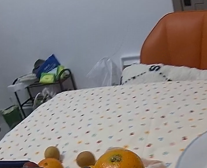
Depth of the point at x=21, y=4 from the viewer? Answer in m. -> Estimated at 2.02 meters.
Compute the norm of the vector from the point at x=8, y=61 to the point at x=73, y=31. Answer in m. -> approx 0.93 meters
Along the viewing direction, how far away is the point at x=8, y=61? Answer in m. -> Estimated at 2.34 meters.
